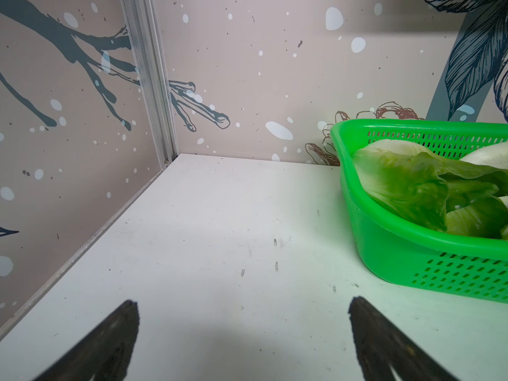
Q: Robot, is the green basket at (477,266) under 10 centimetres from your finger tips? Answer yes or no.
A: No
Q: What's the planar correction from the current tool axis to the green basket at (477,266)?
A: 19.8 centimetres right, 4.8 centimetres down
